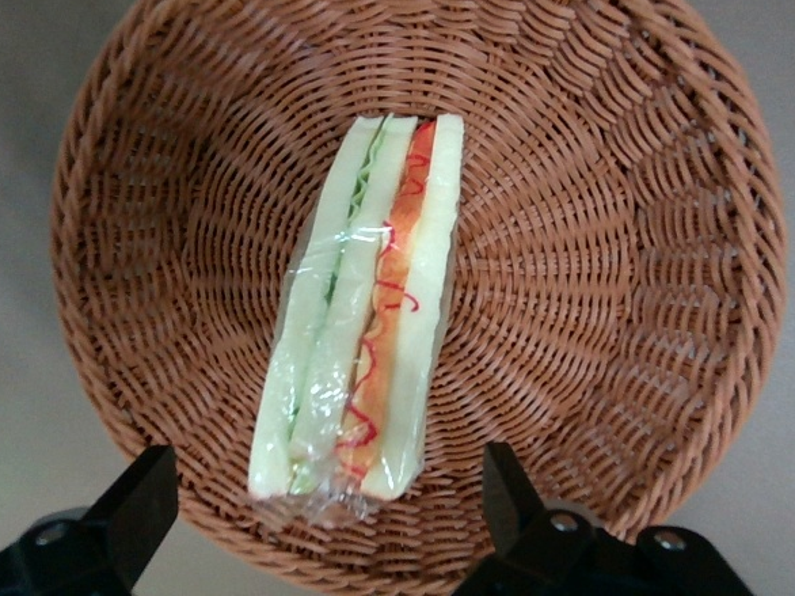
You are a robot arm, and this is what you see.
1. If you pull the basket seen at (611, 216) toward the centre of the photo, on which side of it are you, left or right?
Left.
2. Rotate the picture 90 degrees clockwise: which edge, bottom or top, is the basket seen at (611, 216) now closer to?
Bottom.
